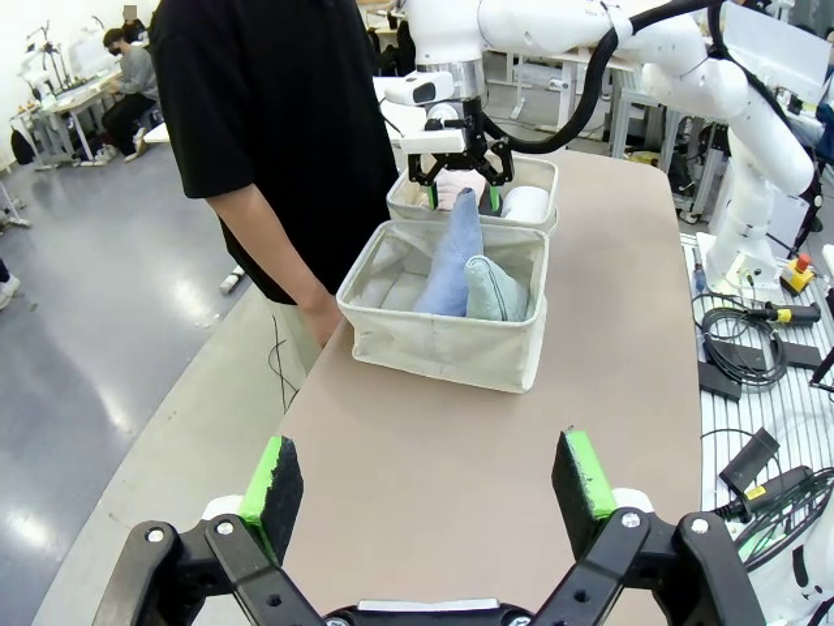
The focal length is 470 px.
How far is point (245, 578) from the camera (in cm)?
8.0
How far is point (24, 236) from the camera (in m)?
2.894
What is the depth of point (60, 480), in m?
1.497
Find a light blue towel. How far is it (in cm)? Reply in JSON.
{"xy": [499, 299], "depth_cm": 59.1}
